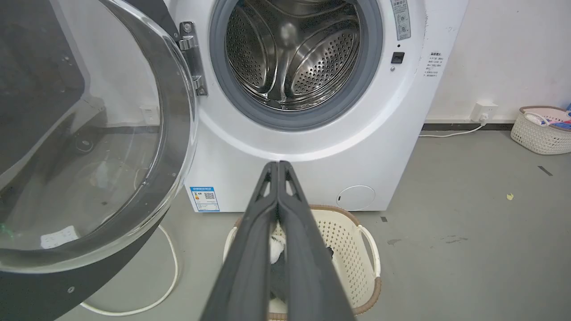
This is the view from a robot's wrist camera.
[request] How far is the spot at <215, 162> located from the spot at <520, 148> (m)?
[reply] 1.387 metres
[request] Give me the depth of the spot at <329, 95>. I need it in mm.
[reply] 503 millimetres
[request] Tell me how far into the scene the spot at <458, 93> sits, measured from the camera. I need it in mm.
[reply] 1001 millimetres
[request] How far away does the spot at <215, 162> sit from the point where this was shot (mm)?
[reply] 558 millimetres
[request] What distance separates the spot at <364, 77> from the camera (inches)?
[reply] 17.8 inches
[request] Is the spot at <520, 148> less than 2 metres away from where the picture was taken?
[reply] yes
